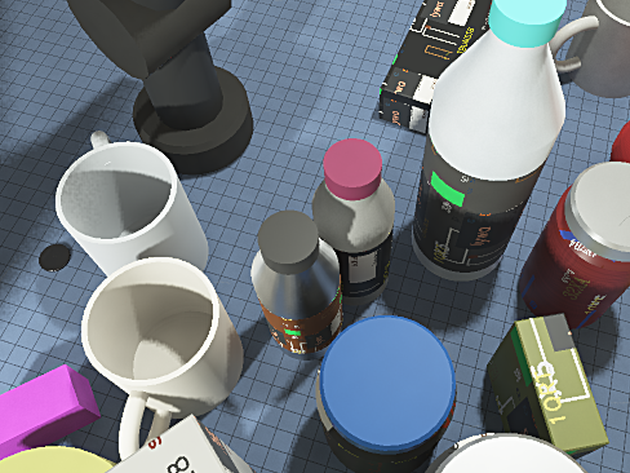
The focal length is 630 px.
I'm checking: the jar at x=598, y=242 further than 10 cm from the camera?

yes

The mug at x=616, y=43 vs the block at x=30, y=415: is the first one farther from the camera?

yes

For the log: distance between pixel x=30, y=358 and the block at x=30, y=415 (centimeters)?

6.3 cm

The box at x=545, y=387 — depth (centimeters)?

31.1 cm

